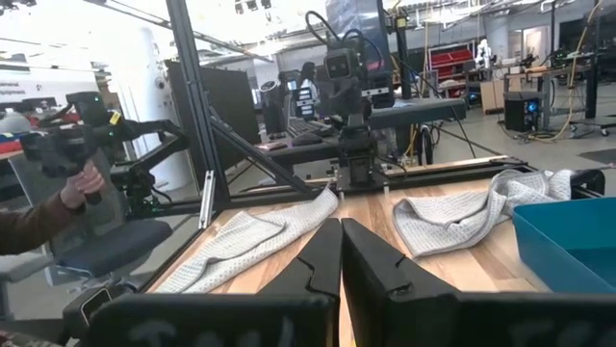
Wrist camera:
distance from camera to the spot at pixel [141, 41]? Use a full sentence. The spot at pixel [141, 41] lies at roughly 386.4 centimeters from the camera.
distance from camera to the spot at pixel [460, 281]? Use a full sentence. The spot at pixel [460, 281] lies at roughly 38.7 centimeters from the camera.
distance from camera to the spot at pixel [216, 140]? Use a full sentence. The spot at pixel [216, 140] lies at roughly 76.1 centimeters from the camera.
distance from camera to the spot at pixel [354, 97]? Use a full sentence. The spot at pixel [354, 97] lies at roughly 58.9 centimeters from the camera.
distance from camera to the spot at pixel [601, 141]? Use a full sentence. The spot at pixel [601, 141] lies at roughly 344.7 centimeters from the camera.
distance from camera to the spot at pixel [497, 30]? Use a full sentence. The spot at pixel [497, 30] lies at roughly 425.0 centimeters from the camera.
